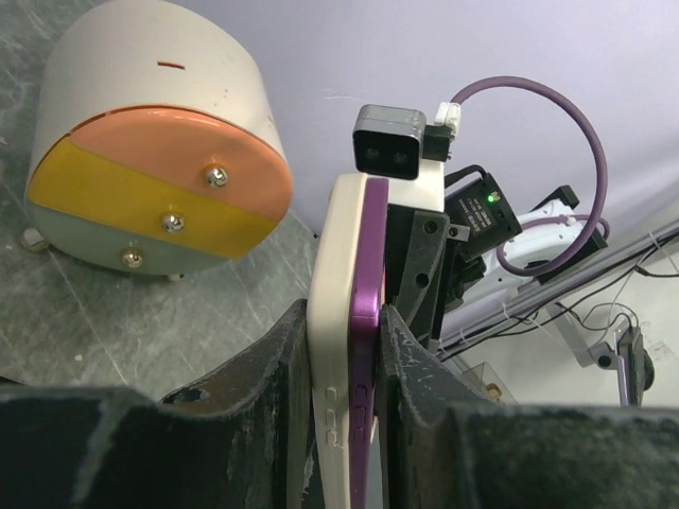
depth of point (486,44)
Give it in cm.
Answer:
Looks like 72.2cm.
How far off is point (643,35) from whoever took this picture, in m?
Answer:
Point (643,35) sits about 0.679m away.
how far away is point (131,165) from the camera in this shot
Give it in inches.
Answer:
About 15.8in.
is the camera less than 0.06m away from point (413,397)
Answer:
No.
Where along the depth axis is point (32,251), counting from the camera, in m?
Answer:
Roughly 0.486m from the viewpoint.
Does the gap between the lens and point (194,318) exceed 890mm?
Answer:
No.
